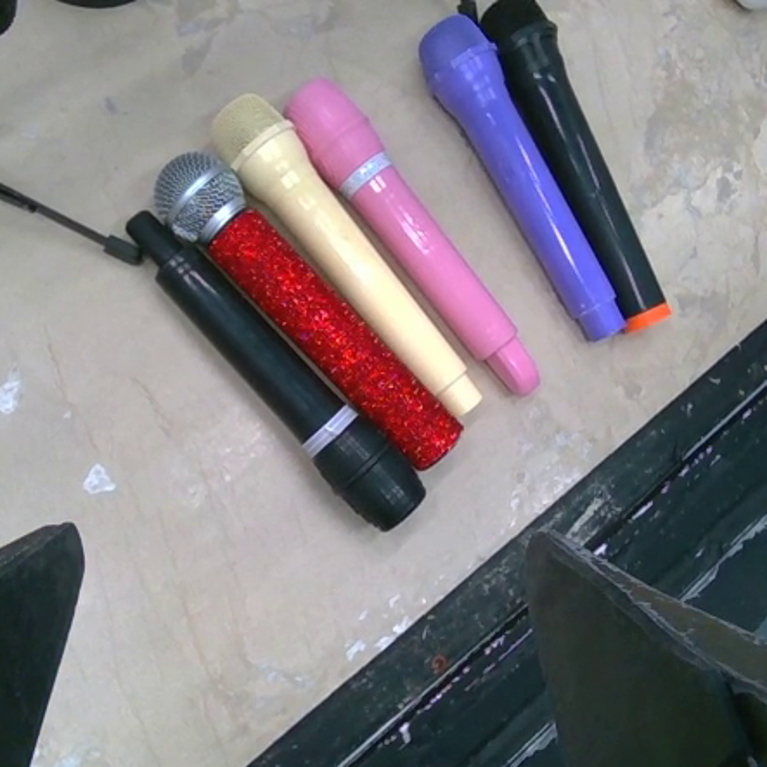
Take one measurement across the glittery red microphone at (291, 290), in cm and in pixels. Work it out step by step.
True size ~ 22.7 cm
Edge pixels: (166, 165), (449, 448)
Size in the image = sqrt((449 - 166)**2 + (448 - 165)**2) = 400 px
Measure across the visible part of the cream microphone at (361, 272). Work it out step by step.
True size ~ 23.0 cm
Edge pixels: (229, 106), (471, 409)
Size in the image = sqrt((471 - 229)**2 + (409 - 106)**2) = 388 px
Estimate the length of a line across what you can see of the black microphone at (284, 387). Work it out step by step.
True size ~ 23.2 cm
Edge pixels: (127, 228), (408, 513)
Size in the image = sqrt((408 - 127)**2 + (513 - 228)**2) = 400 px
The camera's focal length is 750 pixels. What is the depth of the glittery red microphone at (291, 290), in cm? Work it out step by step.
Depth = focal length * true size / size in the image = 750 * 22.7 / 400 = 42.6 cm
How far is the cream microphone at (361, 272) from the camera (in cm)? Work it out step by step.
Depth = focal length * true size / size in the image = 750 * 23.0 / 388 = 44.5 cm
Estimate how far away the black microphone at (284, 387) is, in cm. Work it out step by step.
Depth = focal length * true size / size in the image = 750 * 23.2 / 400 = 43.5 cm
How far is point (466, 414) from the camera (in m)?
0.483
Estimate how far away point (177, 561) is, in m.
0.427
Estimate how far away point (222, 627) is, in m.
0.427
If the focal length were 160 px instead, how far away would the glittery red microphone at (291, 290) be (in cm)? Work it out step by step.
Depth = focal length * true size / size in the image = 160 * 22.7 / 400 = 9.1 cm
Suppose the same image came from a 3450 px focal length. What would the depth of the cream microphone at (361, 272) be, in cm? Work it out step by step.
Depth = focal length * true size / size in the image = 3450 * 23.0 / 388 = 204.5 cm
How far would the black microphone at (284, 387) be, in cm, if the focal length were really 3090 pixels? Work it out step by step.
Depth = focal length * true size / size in the image = 3090 * 23.2 / 400 = 179.2 cm
